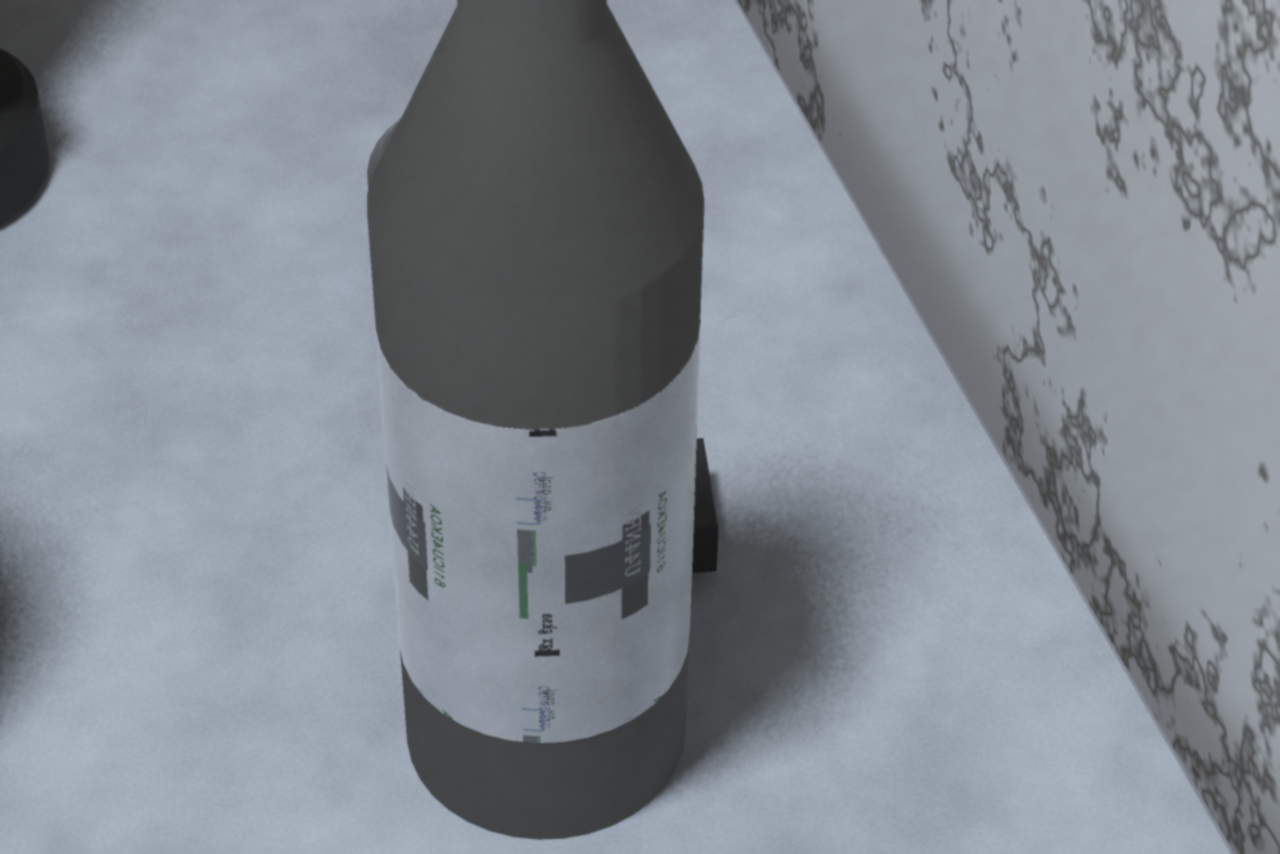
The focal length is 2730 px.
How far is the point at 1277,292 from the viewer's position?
66.3 cm

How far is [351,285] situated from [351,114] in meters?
0.089

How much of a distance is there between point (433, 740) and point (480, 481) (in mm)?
108

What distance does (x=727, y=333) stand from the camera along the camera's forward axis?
860 mm

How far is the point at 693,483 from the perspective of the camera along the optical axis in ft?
2.197

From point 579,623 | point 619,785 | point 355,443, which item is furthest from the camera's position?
point 355,443

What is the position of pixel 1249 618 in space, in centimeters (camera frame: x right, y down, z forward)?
(16.0, 5.0, 71.6)

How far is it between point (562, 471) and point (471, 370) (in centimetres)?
3.5

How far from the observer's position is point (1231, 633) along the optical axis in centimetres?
72.9

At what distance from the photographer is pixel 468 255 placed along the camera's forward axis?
23.05 inches

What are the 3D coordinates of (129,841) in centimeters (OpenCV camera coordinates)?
(-13.4, 10.8, 71.5)

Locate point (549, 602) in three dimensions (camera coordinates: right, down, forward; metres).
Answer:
(-0.022, 0.042, 0.653)

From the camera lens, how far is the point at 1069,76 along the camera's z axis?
2.483 ft

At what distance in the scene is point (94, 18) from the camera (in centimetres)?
97.6

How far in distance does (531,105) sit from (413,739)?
0.217m

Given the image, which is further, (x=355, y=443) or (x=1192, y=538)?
(x=355, y=443)

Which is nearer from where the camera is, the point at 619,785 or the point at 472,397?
the point at 472,397

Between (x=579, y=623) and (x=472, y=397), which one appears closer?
(x=472, y=397)

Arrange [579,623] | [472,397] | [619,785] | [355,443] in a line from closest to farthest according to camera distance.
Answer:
[472,397]
[579,623]
[619,785]
[355,443]

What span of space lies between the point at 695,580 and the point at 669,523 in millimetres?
128

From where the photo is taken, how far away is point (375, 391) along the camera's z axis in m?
0.839

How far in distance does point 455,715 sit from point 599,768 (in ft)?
0.132

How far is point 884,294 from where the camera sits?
874 mm
